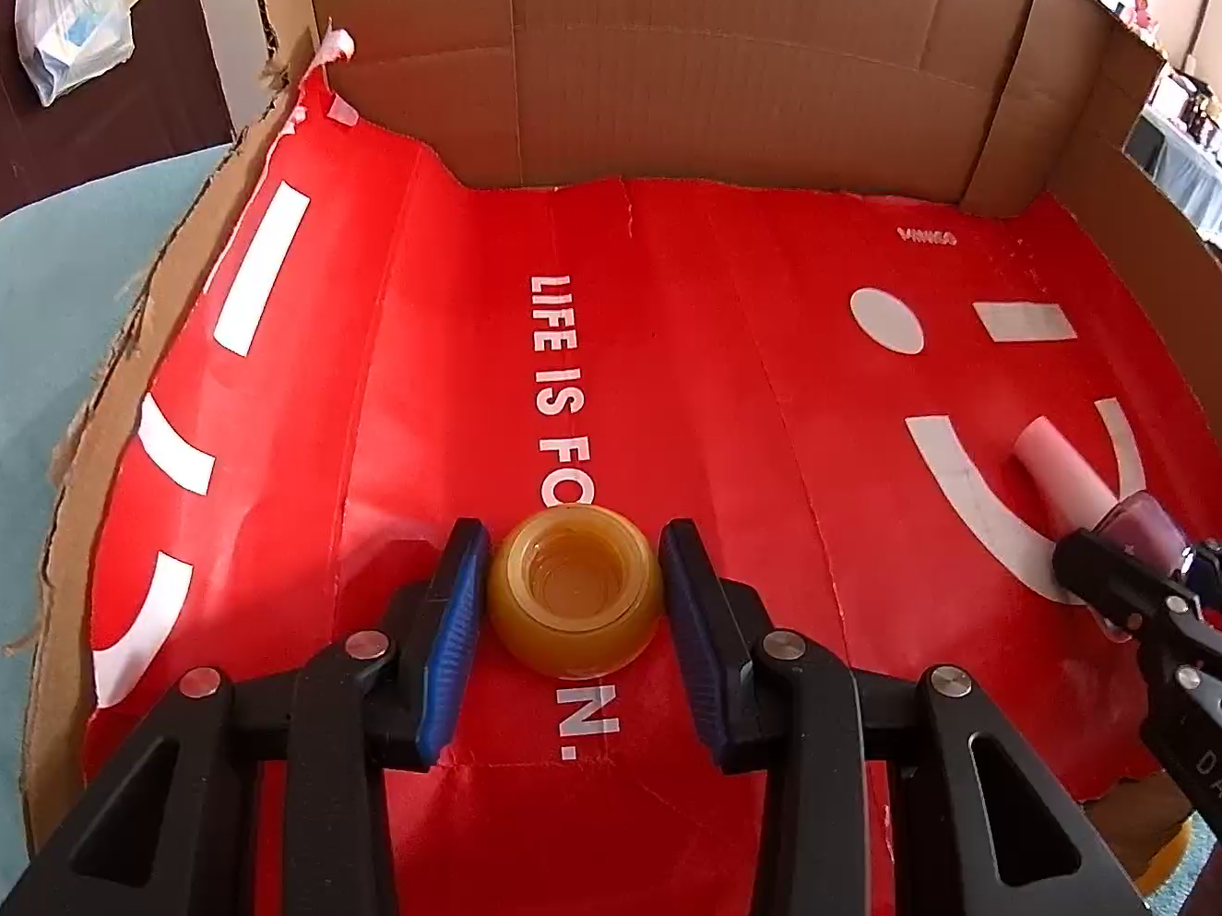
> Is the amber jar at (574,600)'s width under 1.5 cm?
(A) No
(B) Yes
A
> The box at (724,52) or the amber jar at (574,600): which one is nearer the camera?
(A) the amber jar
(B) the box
A
